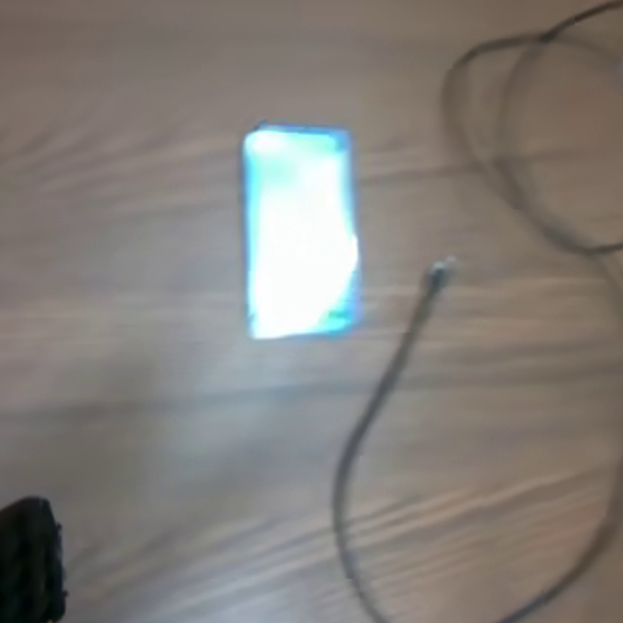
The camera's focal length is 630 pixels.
**Question:** the depth at the slim blue-lit smartphone?
**Answer:** About 467 millimeters.

**Question:** How far must the arm move sideways so the gripper is aligned with the slim blue-lit smartphone?
**Answer:** Left: 44 millimeters.

